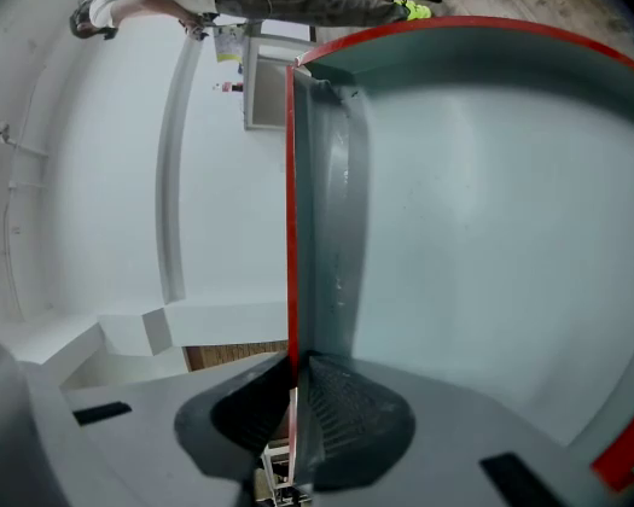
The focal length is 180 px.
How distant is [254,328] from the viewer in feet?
4.952

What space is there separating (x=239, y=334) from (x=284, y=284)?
0.640m

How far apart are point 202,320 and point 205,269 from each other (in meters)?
0.459

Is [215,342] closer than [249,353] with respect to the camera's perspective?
Yes

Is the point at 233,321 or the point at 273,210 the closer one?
the point at 233,321

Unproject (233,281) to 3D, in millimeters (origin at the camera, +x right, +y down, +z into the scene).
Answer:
(-774, 263, 1581)

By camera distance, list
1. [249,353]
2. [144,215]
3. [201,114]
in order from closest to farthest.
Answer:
[144,215], [201,114], [249,353]

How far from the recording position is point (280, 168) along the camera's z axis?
1607 mm

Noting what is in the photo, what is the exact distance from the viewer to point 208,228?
144.8 centimetres

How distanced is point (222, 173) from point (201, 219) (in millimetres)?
454

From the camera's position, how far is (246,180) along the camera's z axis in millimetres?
1515

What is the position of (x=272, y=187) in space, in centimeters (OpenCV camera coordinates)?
(-40.3, -61.1, 160.3)

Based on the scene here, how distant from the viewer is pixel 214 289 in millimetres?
1524

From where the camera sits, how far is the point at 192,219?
1.389 metres

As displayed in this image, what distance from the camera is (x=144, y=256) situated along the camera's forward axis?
3.788ft

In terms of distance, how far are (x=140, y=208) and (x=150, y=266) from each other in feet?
1.647

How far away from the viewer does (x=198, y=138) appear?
1308 mm
